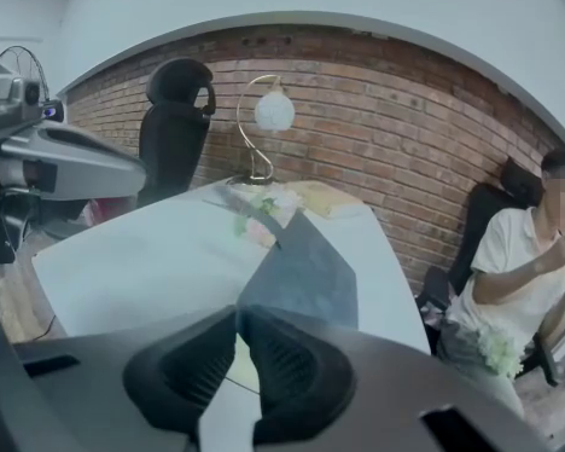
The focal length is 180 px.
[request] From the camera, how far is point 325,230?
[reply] 461 millimetres.
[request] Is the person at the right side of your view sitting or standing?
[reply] The person is sitting.
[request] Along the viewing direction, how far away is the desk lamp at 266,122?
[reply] 528 millimetres.
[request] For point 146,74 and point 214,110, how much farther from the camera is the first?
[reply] 157 millimetres.
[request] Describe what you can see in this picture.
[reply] A dark gripper is in front of a white table holding a lamp, flowers and a flat grey item, with black chairs, a person in a light shirt and a brick wall around it.
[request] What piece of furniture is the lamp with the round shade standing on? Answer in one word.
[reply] Table
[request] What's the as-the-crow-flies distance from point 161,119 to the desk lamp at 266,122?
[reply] 318 millimetres.
